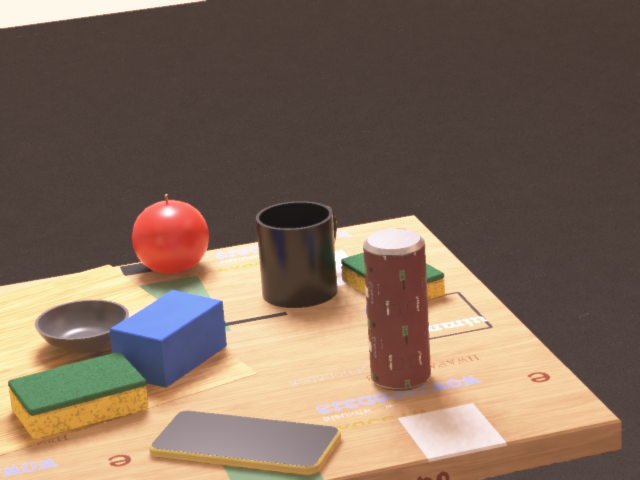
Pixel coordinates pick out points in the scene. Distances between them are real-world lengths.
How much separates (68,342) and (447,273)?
392 mm

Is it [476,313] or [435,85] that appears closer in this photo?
[476,313]

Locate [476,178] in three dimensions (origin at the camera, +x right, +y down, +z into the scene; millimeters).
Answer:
(389, -153, 4412)

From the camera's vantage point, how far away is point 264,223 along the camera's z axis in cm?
174.4

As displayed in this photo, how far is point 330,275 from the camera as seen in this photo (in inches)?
67.94

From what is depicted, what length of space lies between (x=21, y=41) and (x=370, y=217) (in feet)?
6.861

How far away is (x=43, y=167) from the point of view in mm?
4697

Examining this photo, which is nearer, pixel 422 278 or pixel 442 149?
pixel 422 278

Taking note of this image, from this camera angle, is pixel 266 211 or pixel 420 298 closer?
pixel 420 298

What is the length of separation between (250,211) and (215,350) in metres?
2.675

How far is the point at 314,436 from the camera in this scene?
146.0 centimetres

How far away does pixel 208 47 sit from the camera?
5.670 metres

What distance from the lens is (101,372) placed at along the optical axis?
1.548m

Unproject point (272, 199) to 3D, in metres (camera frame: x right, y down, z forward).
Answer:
(-0.117, -0.100, 4.367)

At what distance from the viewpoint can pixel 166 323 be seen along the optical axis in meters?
1.590

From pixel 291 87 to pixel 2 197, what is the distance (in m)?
1.069

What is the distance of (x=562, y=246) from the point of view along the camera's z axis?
13.046 feet
